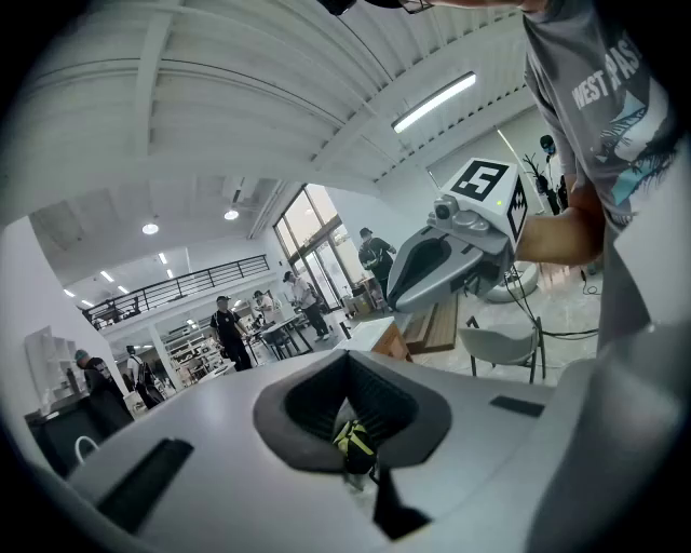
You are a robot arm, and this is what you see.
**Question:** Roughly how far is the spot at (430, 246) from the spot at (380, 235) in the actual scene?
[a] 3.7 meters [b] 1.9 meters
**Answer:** a

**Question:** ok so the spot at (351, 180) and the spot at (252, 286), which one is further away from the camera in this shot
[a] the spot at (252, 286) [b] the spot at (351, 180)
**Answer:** a

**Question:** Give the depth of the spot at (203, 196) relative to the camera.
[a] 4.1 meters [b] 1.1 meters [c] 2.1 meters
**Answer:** a

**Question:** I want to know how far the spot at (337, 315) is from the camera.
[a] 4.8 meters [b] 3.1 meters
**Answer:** a

